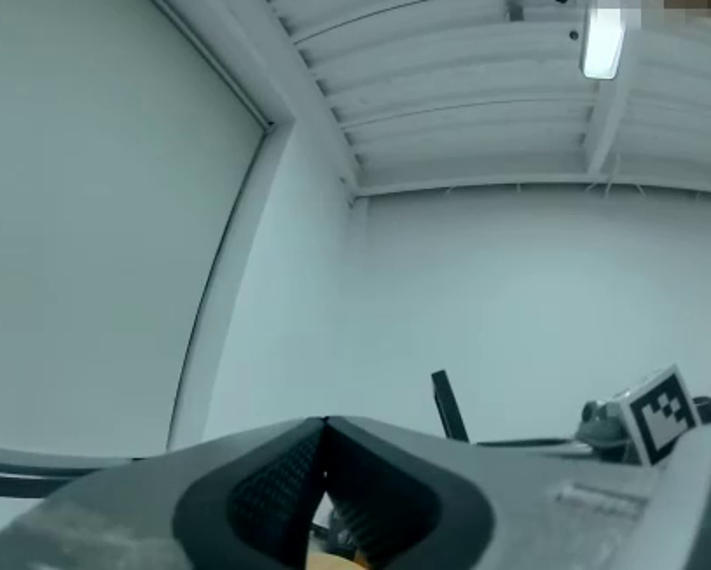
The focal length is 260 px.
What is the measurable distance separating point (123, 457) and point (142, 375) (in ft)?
1.160

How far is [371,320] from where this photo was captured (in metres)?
1.906

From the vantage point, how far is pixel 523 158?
179.8 cm

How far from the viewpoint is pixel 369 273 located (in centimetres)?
204.2

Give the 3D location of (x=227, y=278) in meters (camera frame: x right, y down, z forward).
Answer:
(-0.585, -0.027, 1.119)

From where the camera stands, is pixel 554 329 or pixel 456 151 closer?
pixel 554 329

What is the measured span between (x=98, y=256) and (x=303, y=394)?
1.312m

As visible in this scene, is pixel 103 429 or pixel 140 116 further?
pixel 140 116

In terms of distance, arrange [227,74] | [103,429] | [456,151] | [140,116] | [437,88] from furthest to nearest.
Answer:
[456,151]
[437,88]
[227,74]
[140,116]
[103,429]

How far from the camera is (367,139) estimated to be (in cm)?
189.7

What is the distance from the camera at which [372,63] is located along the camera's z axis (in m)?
1.334

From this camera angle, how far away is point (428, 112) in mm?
1614

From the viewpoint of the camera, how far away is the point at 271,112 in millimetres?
1395

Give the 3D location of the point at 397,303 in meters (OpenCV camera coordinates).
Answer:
(0.303, 0.132, 1.903)

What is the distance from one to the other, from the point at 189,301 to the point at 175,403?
1.531 feet

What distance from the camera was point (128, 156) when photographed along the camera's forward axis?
72.0 centimetres

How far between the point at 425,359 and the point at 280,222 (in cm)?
125.1

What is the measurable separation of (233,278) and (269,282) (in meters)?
0.204

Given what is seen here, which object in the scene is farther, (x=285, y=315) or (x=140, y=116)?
(x=285, y=315)

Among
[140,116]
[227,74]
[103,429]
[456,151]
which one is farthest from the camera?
[456,151]

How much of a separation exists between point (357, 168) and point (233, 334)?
5.573 ft

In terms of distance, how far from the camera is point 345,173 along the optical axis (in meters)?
2.008

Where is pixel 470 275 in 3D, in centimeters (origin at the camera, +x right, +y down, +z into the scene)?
(81.7, -6.5, 182.8)
